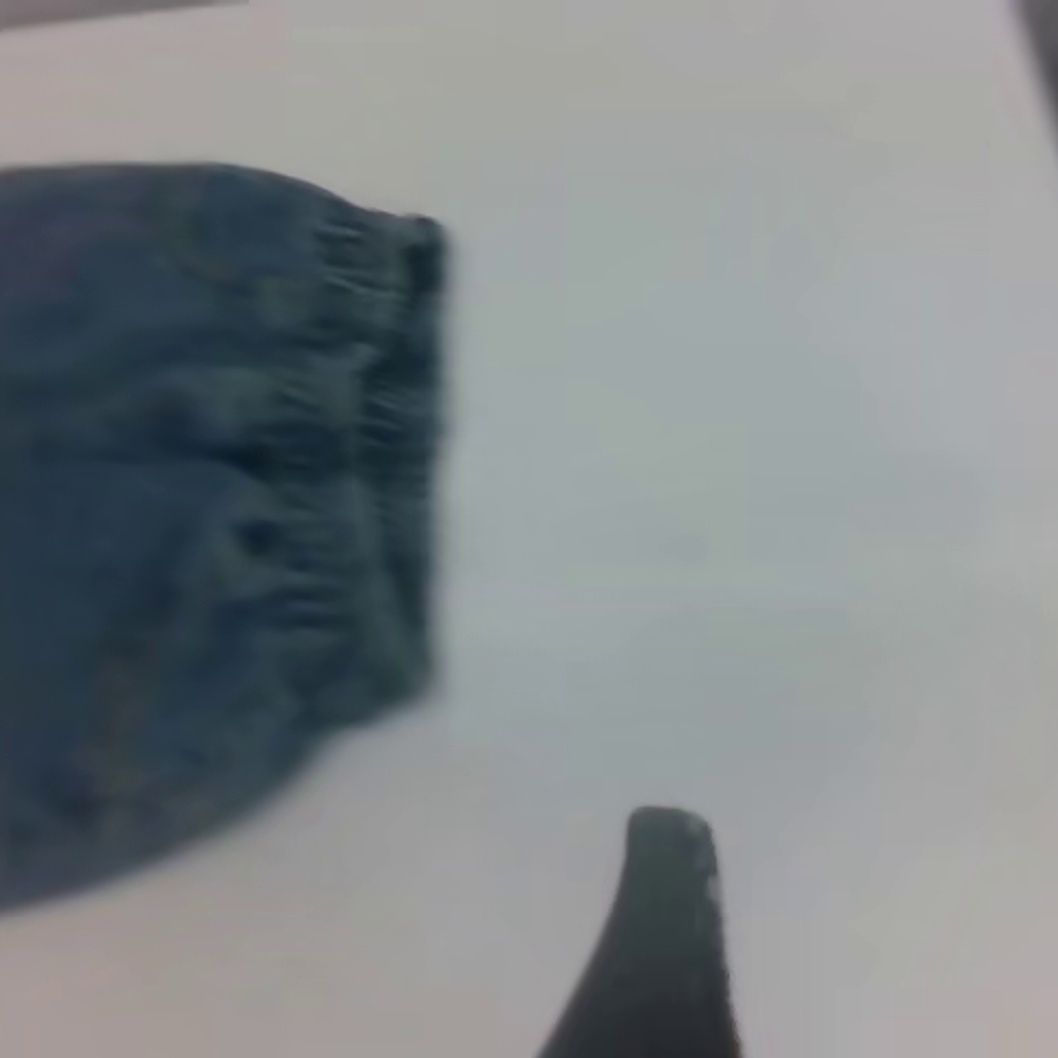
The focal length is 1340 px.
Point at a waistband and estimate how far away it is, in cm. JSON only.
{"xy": [382, 441], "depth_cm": 55.0}
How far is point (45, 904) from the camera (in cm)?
48.4
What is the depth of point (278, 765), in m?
0.495
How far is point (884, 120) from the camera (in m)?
0.603
